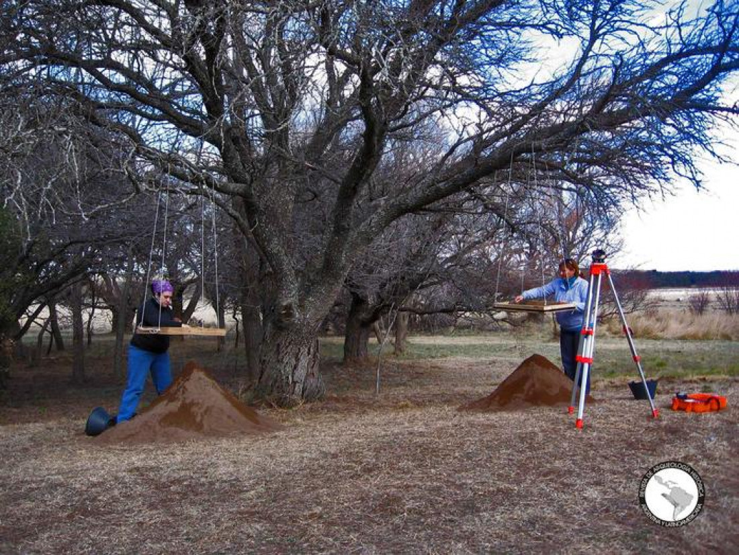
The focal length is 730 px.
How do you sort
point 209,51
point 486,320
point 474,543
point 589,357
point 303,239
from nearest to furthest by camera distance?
1. point 474,543
2. point 589,357
3. point 209,51
4. point 303,239
5. point 486,320

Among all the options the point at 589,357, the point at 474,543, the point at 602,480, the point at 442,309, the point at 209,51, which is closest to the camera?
the point at 474,543

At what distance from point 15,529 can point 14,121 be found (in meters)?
4.94

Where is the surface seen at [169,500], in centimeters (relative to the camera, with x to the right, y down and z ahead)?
(-139, 155, 506)

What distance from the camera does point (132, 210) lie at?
12953 millimetres

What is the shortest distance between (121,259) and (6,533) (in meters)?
11.0

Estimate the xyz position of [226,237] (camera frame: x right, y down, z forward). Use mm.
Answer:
(-2918, -817, 14859)

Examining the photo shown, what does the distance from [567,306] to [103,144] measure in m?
5.75

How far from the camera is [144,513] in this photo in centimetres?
482

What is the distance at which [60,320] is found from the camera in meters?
28.5

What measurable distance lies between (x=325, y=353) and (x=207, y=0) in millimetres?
18382

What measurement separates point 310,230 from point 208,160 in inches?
173

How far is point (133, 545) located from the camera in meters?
4.28

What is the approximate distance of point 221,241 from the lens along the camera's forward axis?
14.8 meters

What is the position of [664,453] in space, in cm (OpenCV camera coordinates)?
(233, 139, 574)

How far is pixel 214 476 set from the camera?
5.64 meters

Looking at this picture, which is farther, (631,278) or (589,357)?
(631,278)

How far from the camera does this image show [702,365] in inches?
623

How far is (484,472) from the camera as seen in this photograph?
5402 millimetres

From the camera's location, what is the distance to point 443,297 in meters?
20.1

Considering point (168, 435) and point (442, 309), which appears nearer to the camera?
point (168, 435)

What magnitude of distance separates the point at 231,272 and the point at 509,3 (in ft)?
31.4

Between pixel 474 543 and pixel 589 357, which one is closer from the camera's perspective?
pixel 474 543
